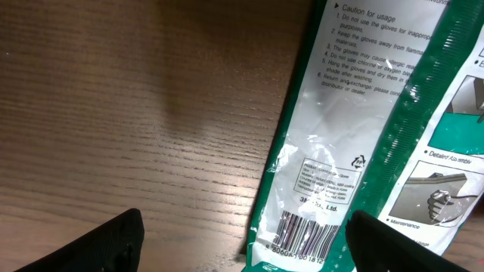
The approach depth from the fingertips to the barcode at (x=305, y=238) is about 38 mm.
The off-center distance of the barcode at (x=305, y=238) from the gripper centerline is 39 mm right.
